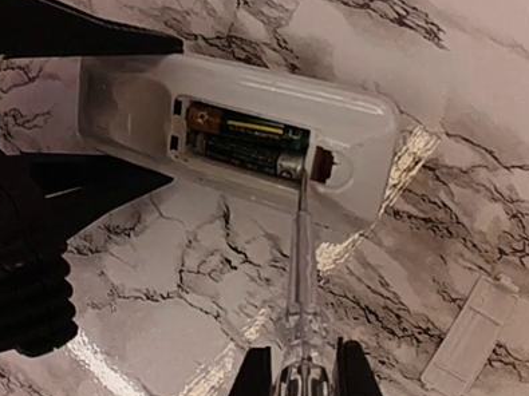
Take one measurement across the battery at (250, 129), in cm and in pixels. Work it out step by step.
Real size ≈ 4.4 cm
Endpoints: (188, 114), (308, 144)
Size in the image = √((308 − 188)² + (144 − 114)²) = 124 px
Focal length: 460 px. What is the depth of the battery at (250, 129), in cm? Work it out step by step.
Depth = focal length × real size / size in the image = 460 × 4.4 / 124 = 16.3 cm
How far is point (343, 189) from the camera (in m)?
0.150
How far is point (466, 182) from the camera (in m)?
0.205
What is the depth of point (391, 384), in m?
0.179
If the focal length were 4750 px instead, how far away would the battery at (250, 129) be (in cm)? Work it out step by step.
Depth = focal length × real size / size in the image = 4750 × 4.4 / 124 = 168.5 cm
